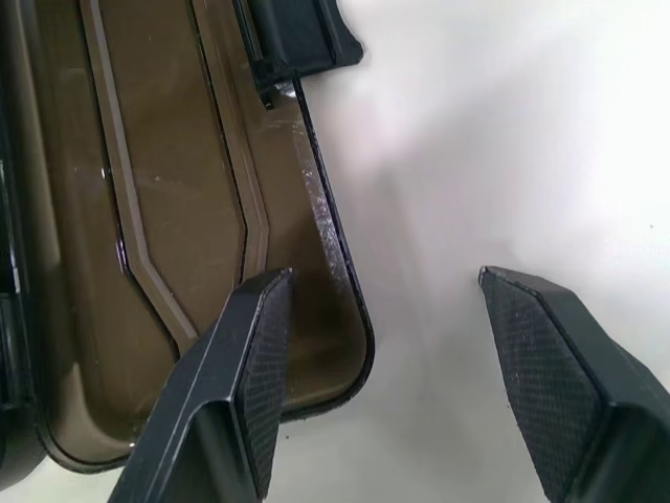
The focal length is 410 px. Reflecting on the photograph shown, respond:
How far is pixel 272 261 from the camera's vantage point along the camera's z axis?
0.105 m

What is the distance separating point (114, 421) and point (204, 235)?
0.050 m

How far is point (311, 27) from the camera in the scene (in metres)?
0.110

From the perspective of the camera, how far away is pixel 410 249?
10.5 cm

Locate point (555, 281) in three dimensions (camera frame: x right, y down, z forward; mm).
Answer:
(56, 8, 102)

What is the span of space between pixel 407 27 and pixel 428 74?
0.015m

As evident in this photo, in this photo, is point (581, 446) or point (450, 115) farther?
point (450, 115)

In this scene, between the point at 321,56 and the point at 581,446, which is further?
the point at 321,56

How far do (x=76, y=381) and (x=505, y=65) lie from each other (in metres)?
0.138

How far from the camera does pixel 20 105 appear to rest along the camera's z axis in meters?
0.111

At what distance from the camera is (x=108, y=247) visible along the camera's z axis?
0.108 metres

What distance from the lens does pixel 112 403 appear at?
10.0 centimetres

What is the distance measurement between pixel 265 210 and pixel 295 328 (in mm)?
31

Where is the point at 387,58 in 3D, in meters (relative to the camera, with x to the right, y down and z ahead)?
(0.016, -0.053, 0.114)

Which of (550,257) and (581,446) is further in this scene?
(550,257)

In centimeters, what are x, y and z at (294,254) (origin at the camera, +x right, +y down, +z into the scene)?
(-0.9, 0.1, 10.5)

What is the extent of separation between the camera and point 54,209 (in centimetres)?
10.9

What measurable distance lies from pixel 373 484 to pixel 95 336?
0.251ft

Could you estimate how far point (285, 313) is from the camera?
0.301 feet

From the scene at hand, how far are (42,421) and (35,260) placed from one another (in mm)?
39

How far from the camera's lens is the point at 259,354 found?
0.232ft
